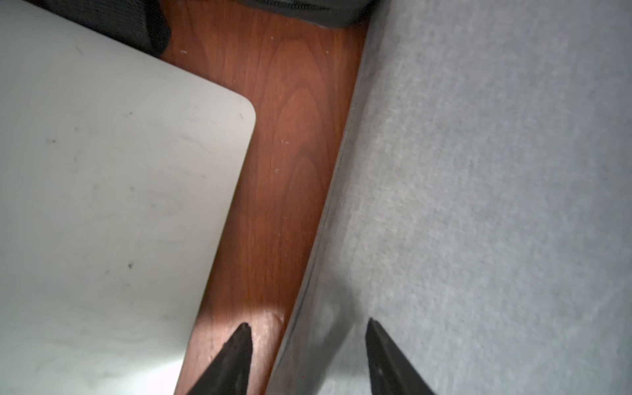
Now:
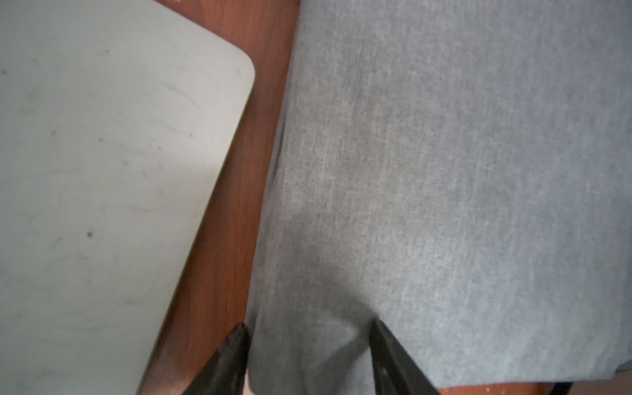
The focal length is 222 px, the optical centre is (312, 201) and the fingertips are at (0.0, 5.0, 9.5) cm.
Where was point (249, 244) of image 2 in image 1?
[258, 261]
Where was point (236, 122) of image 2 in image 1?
[242, 160]
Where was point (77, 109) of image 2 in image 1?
[111, 165]
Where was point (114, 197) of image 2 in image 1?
[146, 234]
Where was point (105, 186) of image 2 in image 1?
[139, 226]
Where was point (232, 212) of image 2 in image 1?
[243, 233]
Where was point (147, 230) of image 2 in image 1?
[174, 258]
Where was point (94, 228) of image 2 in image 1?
[133, 260]
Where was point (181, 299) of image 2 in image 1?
[205, 309]
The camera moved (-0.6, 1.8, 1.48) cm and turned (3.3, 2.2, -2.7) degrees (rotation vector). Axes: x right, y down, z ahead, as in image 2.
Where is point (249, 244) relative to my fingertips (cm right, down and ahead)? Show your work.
Same point in image 1: (258, 261)
Lens distortion: small
Corrected for the turn = (258, 261) rotated by (-3.3, -2.2, 2.7) degrees = (245, 273)
Disparity in y = 273 - 244 = 29 px
Pixels from centre = 273 - 201 = 72 px
Depth = (focal length × move down - pixels from centre × move ahead) / disparity = (222 × 1.8 - 72 × 1.48) / 29 = (399.6 - 106.56) / 29 = 293.04 / 29 = 10.1 cm
Right of the camera ≈ -2.9 cm
Down from the camera ≈ 1.8 cm
From the fingertips = (right, down, depth) - fingertips = (-2.9, 1.8, 10.1) - (0.0, 5.0, 9.5) = (-2.9, -3.2, 0.6) cm
Is that point where the fingertips would close? no
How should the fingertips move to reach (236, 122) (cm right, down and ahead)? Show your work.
Same point in image 1: (242, 160)
Lens distortion: small
Corrected for the turn = (242, 160) rotated by (-3.3, -2.2, 2.7) degrees = (235, 169)
Disparity in y = 169 - 122 = 47 px
Pixels from centre = 169 - 201 = -32 px
Depth = (focal length × move down - pixels from centre × move ahead) / disparity = (222 × 1.8 - (-32) × 1.48) / 47 = (399.6 - (-47.36)) / 47 = 446.96 / 47 = 9.5 cm
Right of the camera ≈ -3.3 cm
Down from the camera ≈ -3.2 cm
From the fingertips = (right, down, depth) - fingertips = (-3.3, -3.2, 9.5) - (0.0, 5.0, 9.5) = (-3.3, -8.2, 0.0) cm
Is that point where the fingertips would close? no
